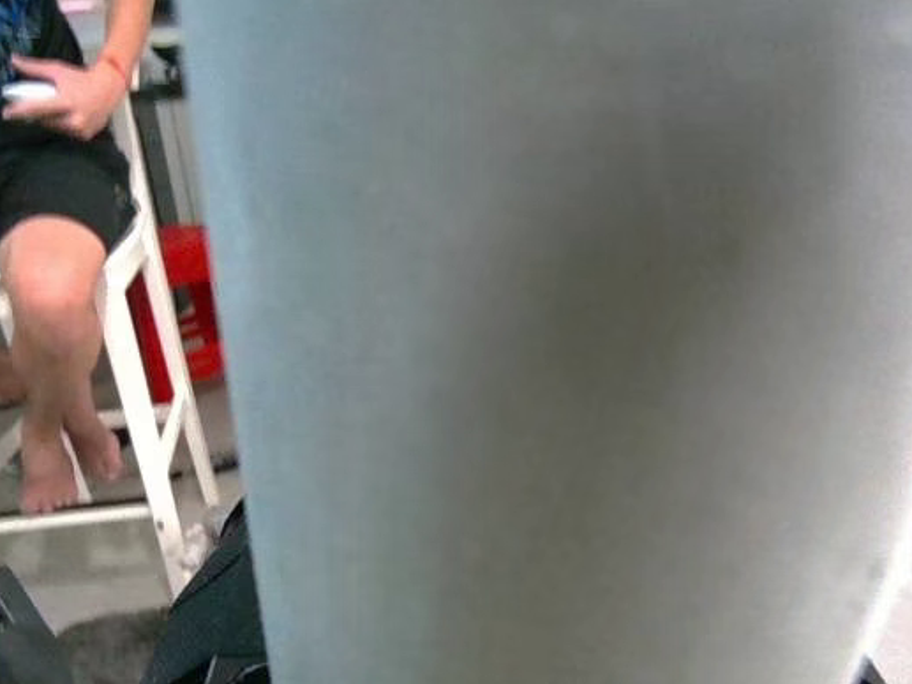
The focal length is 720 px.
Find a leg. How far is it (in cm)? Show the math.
Pixel: (52, 256)
Opposite edges: (46, 215), (76, 497)
Size in pixels = sqrt((76 - 46)^2 + (497 - 215)^2) = 284 px
Real size: about 36.4 cm
Distance = focal length * real size / size in pixels = 720 * 36.4 / 284 = 92.3 cm
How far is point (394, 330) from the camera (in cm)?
4.6
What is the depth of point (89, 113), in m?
0.92
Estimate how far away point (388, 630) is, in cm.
5.6
